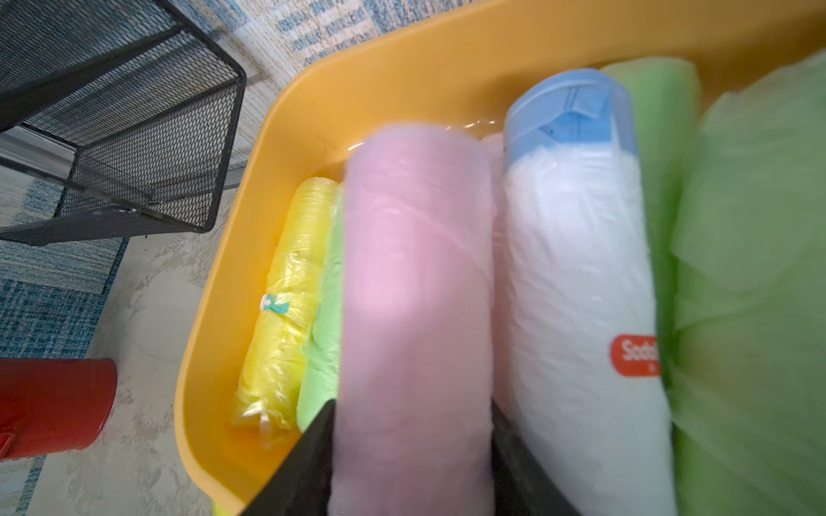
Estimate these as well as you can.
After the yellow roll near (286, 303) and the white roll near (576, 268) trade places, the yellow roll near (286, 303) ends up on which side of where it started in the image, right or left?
Right.

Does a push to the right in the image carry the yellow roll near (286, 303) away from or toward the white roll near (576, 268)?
Toward.

